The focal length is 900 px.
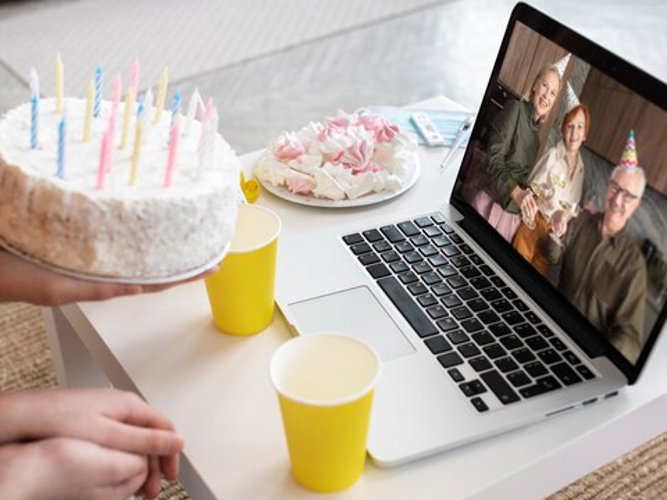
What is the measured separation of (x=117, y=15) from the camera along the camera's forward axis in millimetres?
2897

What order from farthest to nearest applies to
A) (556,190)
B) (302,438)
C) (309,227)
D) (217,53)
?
(217,53), (309,227), (556,190), (302,438)

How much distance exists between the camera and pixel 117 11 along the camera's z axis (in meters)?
2.93

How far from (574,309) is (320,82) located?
1773mm

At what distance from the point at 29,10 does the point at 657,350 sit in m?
2.62

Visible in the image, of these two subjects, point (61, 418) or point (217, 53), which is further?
point (217, 53)

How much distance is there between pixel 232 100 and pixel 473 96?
0.65 m

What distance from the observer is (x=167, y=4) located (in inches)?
118

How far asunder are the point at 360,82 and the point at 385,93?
0.10 metres

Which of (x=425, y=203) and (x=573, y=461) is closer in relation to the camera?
(x=573, y=461)

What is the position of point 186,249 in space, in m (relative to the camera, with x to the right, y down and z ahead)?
(-0.12, 0.00, 0.73)

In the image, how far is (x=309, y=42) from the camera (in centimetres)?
275

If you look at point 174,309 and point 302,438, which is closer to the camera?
point 302,438

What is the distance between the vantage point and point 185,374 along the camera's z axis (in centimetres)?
82

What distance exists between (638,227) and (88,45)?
2.26m

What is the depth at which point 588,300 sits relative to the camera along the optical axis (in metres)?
0.82

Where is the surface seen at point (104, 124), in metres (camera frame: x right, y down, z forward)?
(-0.20, -0.11, 0.81)

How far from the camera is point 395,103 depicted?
2.39 meters

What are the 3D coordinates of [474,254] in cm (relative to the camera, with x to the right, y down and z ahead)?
(15, 1, 95)

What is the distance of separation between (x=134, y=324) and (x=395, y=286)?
0.26m

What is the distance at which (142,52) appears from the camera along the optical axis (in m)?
2.66

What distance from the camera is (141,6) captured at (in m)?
2.98

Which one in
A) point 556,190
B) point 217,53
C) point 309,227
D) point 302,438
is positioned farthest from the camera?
point 217,53
